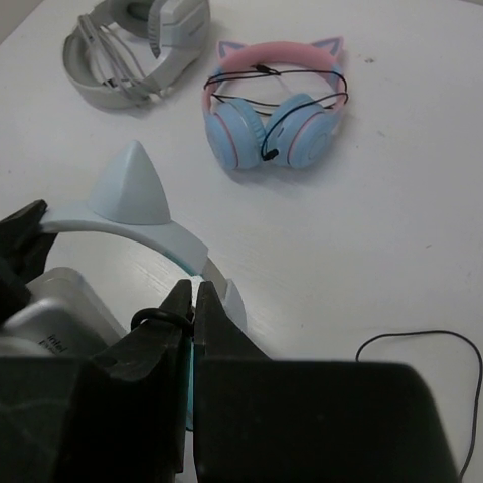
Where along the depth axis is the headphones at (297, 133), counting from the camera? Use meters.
About 0.422 m
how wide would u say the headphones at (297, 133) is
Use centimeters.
About 17.1 cm
